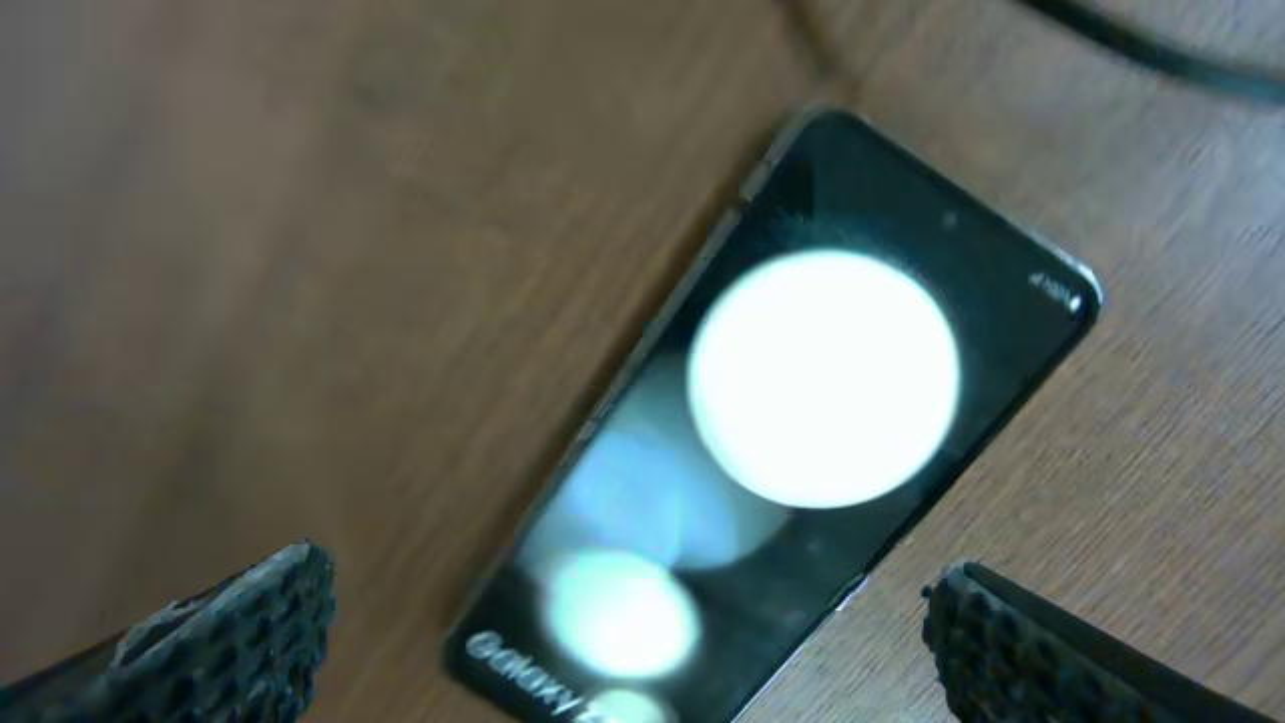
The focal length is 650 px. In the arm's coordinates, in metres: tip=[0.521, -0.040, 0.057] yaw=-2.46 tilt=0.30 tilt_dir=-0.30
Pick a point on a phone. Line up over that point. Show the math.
Phone: at (872, 318)
Going straight down, the gripper lands at: (685, 449)
Offset right in the image ~ 0.041 m
Offset up in the image ~ 0.033 m
Image right, in the arm's axes = (cos(yaw), sin(yaw)) = (cos(-2.46), sin(-2.46)) = (-0.777, -0.630)
Image up, in the arm's axes = (-sin(yaw), cos(yaw)) = (0.630, -0.777)
Move = offset right * image right + offset up * image up = 0.041 * (-0.777, -0.630) + 0.033 * (0.630, -0.777) = (-0.011, -0.051) m
Goal = tip + move = (0.521, -0.040) + (-0.011, -0.051) = (0.510, -0.091) m
Length of the move = sqrt((-0.011)**2 + (-0.051)**2) = 0.052 m
Already lined up (within 0.02 m)? 0.052 >= 0.02, so no
